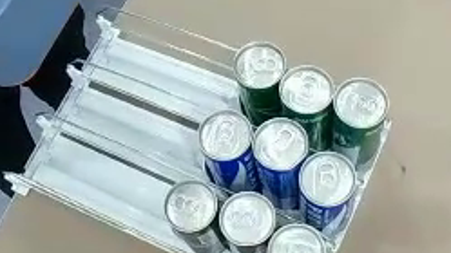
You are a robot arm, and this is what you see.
[request] A vertical line starts at the photo's centre and slides sideways. To reach a side edge without ever crossing the slim green aluminium can seen at (359, 102), which way should it slide, right or left?
[reply] left
[request] Would the slim green aluminium can seen at (359, 102) have to shift left in the image to move horizontally toward the blue can seen at (227, 132)?
[reply] yes
[request] If the image were mistakenly rotated a full 360 degrees, which side of centre would the rack seen at (118, 145) land on, left or right?
[reply] left
